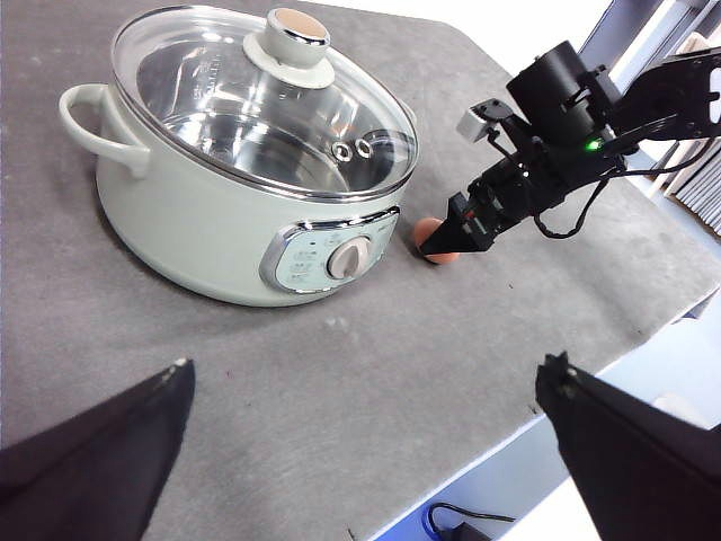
* **d(the egg near (428,230), the pot near (204,225)):** 270 millimeters
* **the surface at (655,234) behind the surface at (443,299) (depth):** 315 millimeters
* **the pot near (204,225) distance from lens:** 345 millimeters
* **depth separation the surface at (123,493) to the egg near (428,230):** 452 millimeters
* **the surface at (641,434) distance to camera:** 92 millimeters
* **distance from camera to the surface at (273,30):** 356 millimeters
* **range the surface at (641,434) to the surface at (409,502):** 310 millimeters
